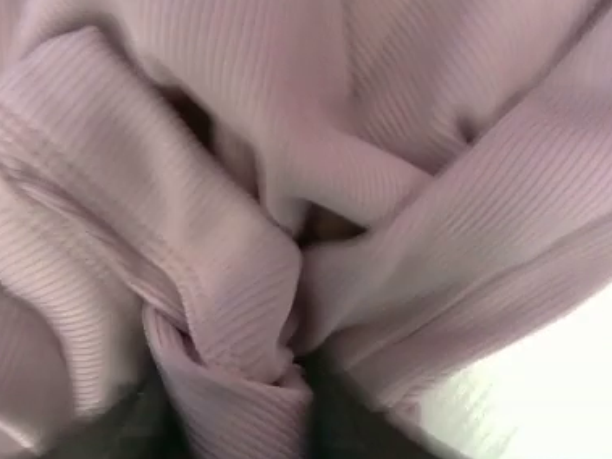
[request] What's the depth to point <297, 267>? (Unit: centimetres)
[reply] 11.6
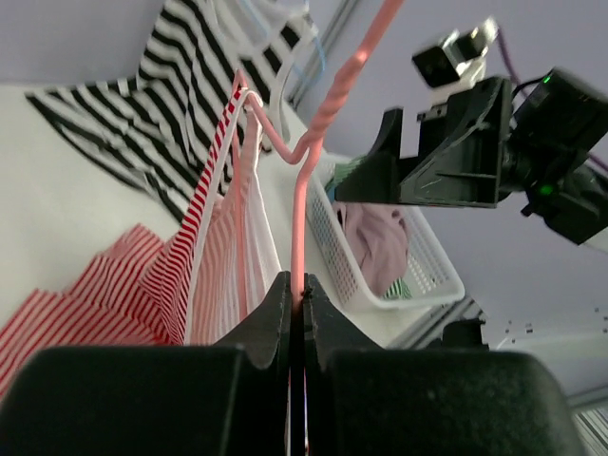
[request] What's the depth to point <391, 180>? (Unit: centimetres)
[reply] 37.7
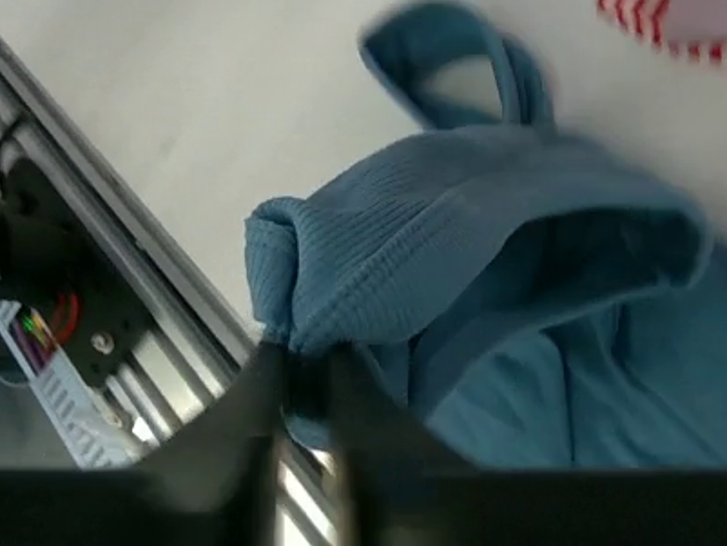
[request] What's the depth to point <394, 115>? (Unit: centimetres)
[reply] 41.0
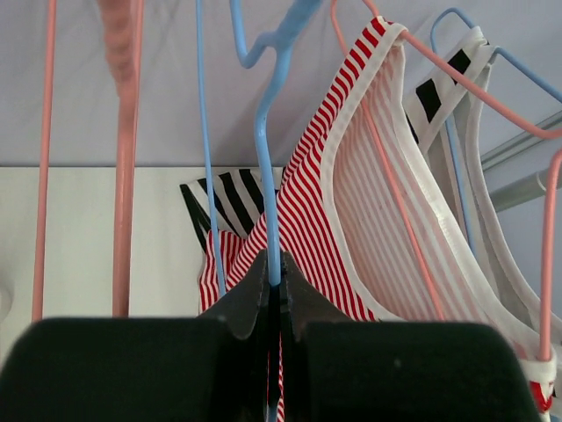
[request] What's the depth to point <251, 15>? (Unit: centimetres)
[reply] 30.7
